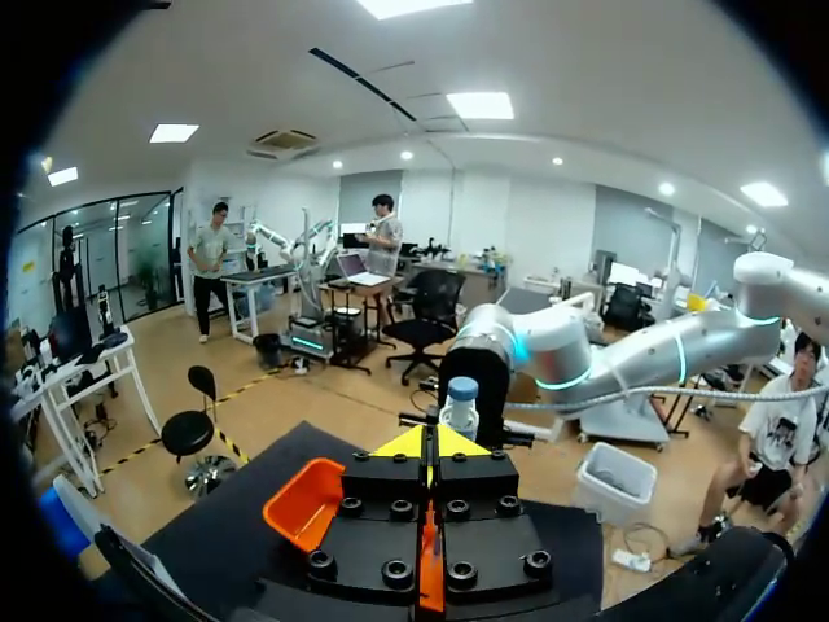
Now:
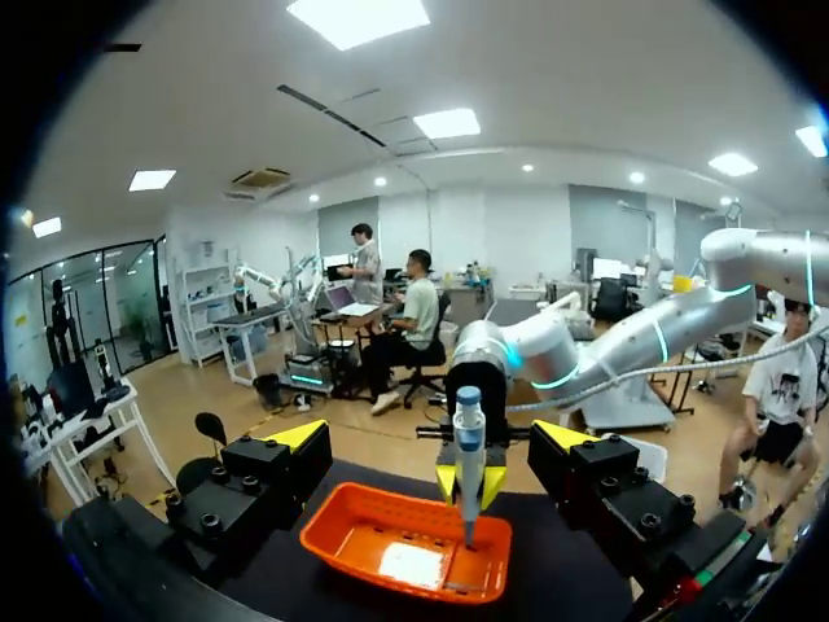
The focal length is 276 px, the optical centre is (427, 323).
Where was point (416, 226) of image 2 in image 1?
[438, 203]
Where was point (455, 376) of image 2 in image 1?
[452, 361]
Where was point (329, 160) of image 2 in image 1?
[357, 127]
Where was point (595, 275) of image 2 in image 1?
[611, 279]
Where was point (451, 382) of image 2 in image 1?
[446, 369]
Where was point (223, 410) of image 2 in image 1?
[218, 365]
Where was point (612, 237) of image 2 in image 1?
[633, 244]
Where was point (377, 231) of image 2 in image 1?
[398, 204]
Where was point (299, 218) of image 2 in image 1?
[321, 182]
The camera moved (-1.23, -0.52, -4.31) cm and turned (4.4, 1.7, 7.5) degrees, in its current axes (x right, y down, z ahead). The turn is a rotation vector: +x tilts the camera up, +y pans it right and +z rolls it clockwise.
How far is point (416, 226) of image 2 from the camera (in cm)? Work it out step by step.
Same point in image 1: (438, 203)
Lens distortion: too large to triangulate
Depth ≈ 510.2 cm
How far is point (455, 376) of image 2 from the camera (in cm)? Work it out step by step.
Same point in image 1: (452, 361)
Lens distortion: small
With the camera's turn undone = (452, 361) rotated by (-4.4, -1.7, -7.5) degrees = (450, 380)
Shift in x = 450 - 455 = -5 px, too small to triangulate
Depth ≈ 29.5 cm
